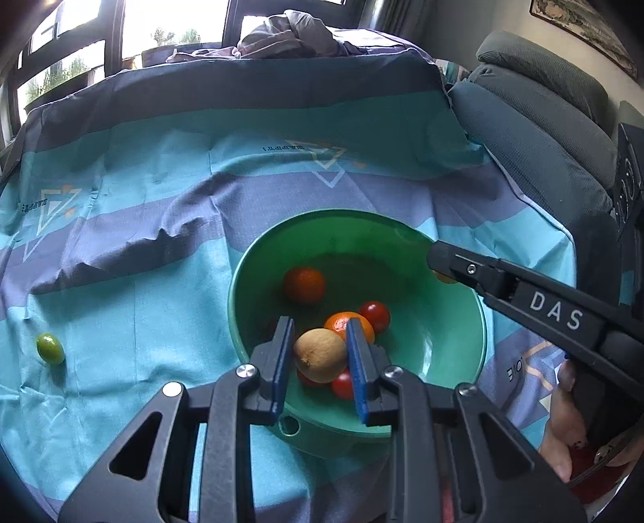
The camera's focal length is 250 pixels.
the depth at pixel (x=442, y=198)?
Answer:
49.7 centimeters or so.
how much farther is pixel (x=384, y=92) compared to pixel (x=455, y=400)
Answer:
43.7 centimeters.
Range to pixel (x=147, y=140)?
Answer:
It's about 36.2 centimeters away.
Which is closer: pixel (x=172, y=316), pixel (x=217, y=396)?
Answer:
Pixel (x=217, y=396) is closer.
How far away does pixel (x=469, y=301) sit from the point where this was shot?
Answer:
19.2 centimeters.
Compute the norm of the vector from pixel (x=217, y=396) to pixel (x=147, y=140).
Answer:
Straight line: 53.0 centimeters.
